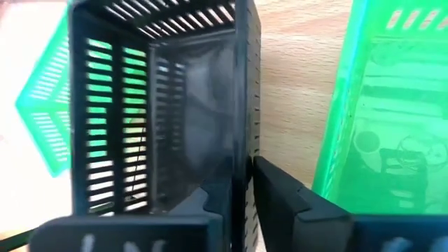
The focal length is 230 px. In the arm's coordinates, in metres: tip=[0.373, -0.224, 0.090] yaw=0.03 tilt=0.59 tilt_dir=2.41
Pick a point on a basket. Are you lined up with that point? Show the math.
Basket: at (241, 126)
Where the gripper would land: (271, 155)
Offset right in the picture ≈ 0.005 m (measured parallel to the ground, though from here the point appears left of the landing spot)
Offset up in the picture ≈ 0.018 m
Picture right, in the arm's axes = (cos(yaw), sin(yaw)) = (cos(0.03), sin(0.03)) = (1.000, 0.030)
Picture up, in the arm's axes = (-sin(yaw), cos(yaw)) = (-0.030, 1.000)
Move = offset right · picture right + offset up · picture up = 0.005 · (1.000, 0.030) + 0.018 · (-0.030, 1.000) = (0.004, 0.018) m
New position = tip + move = (0.373, -0.224) + (0.004, 0.018) = (0.377, -0.206) m
Distance to move = √(0.004² + 0.018²) = 0.018 m
Lined up (within 0.02 m)? 0.018 < 0.02, so yes
